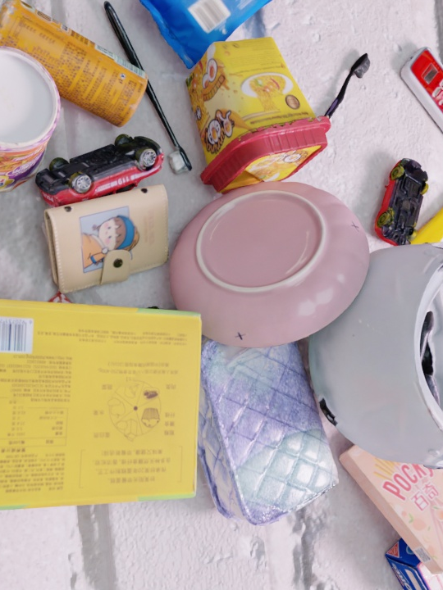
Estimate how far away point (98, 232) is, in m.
0.679
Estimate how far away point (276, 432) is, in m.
0.703
